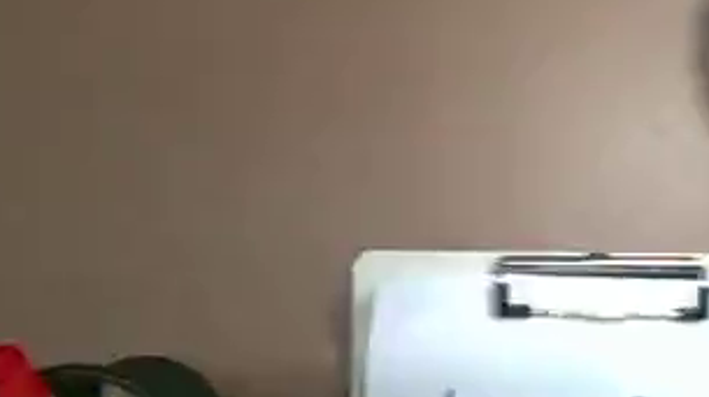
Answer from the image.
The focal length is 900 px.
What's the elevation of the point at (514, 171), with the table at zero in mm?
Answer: 0 mm
